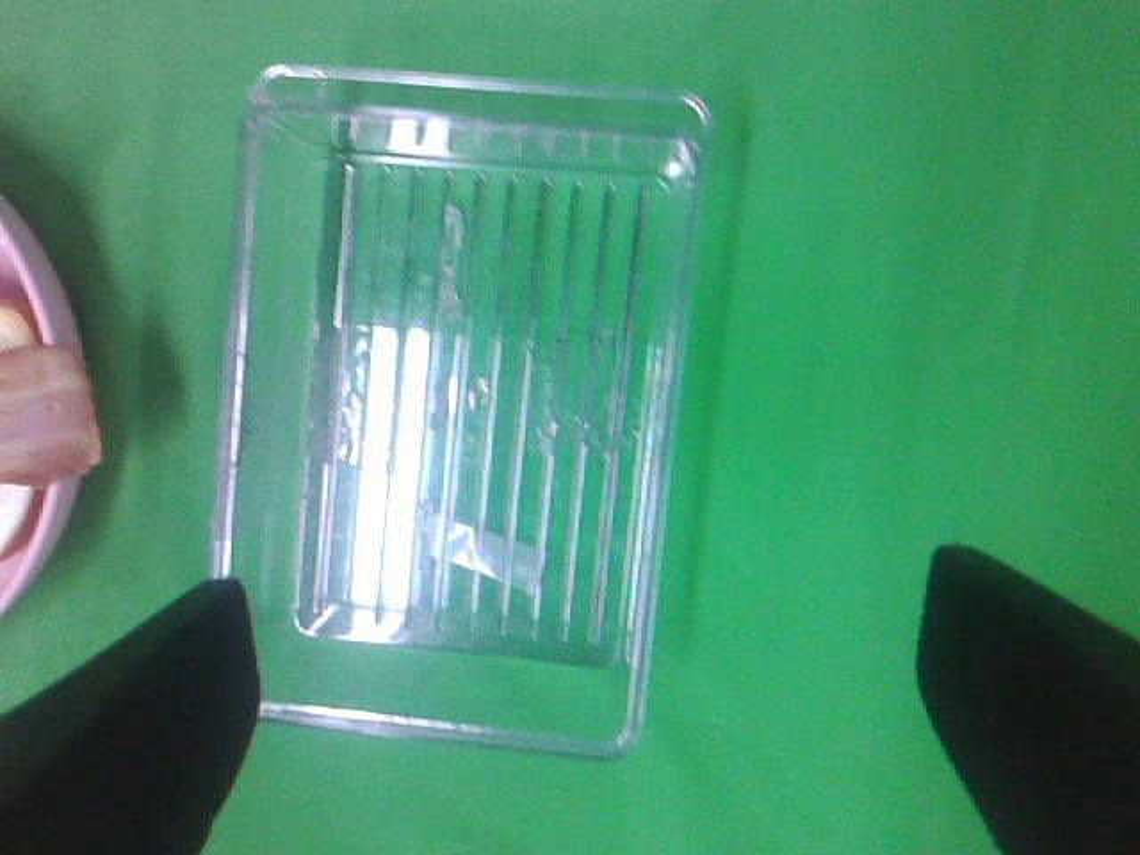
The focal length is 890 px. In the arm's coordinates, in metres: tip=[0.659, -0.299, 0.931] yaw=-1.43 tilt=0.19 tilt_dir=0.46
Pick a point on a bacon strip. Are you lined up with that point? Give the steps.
Bacon strip: pixel (48, 431)
Where the gripper would land: (591, 388)
Gap right in the picture: about -0.167 m
Gap up in the picture: about -0.011 m
Picture right, in the arm's axes = (cos(yaw), sin(yaw)) = (cos(-1.43), sin(-1.43)) = (0.140, -0.990)
Picture up, in the arm's axes = (-sin(yaw), cos(yaw)) = (0.990, 0.140)
Move = gap right * picture right + gap up * picture up = -0.167 * (0.140, -0.990) + (-0.011) * (0.990, 0.140) = (-0.034, 0.164) m
New position = tip + move = (0.659, -0.299) + (-0.034, 0.164) = (0.625, -0.135) m
Length of the move = sqrt((-0.034)^2 + 0.164^2) = 0.167 m
Lined up (within 0.02 m)? 0.167 >= 0.02, so no
